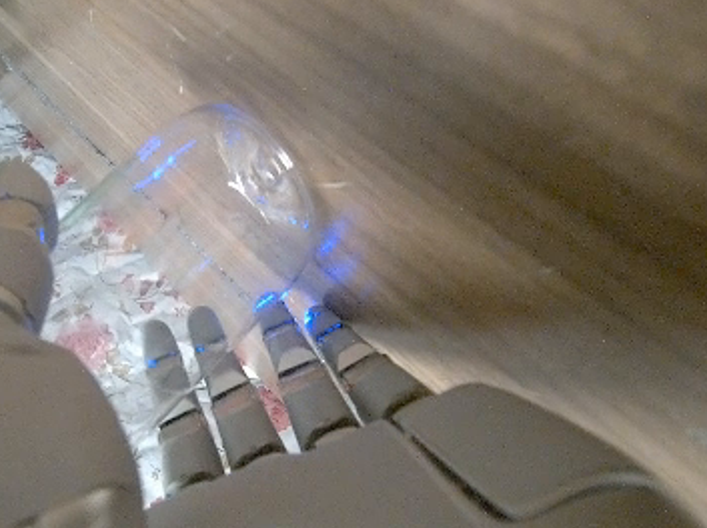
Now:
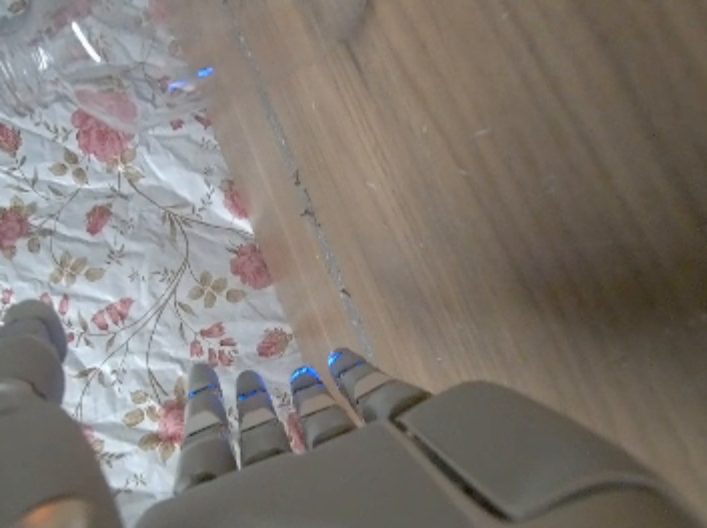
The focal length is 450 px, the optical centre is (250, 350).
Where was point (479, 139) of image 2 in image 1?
[547, 368]
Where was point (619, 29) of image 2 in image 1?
out of view
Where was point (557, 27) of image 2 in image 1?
[648, 290]
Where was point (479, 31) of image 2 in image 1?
[507, 275]
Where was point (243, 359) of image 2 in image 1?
hidden
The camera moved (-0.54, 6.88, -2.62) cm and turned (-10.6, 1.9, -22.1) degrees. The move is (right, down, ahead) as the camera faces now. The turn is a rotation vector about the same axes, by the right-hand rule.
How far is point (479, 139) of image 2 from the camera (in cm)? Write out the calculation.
Same point in image 1: (547, 368)
Lens distortion: small, but non-square pixels can throw off triangulation
Depth by eye ~ 13.6 cm
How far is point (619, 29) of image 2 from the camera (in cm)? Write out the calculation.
Same point in image 1: out of view, so can't triangulate
Depth by eye ~ 8.8 cm
